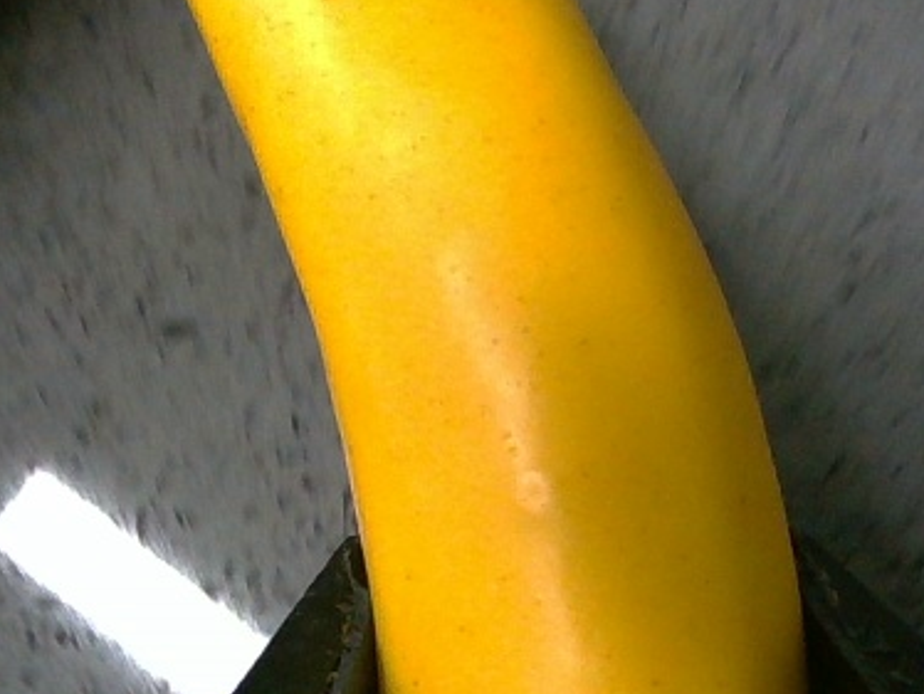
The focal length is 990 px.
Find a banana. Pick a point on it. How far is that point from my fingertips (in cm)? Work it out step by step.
Where the fingertips would meet: pixel (531, 559), depth ~ 10.0 cm
Banana: pixel (564, 475), depth ~ 7.2 cm
Forward = object depth - fingertip depth = 7.2 - 10.0 = -2.8 cm
Right of the fingertips ~ 0.0 cm
Down from the fingertips ~ -1.2 cm
Straight-line distance = sqrt(forward**2 + right**2 + down**2) = sqrt((-2.8)**2 + 0.0**2 + (-1.2)**2) = 3.0 cm
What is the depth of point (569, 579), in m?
0.07
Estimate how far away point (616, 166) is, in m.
0.08
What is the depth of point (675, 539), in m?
0.07
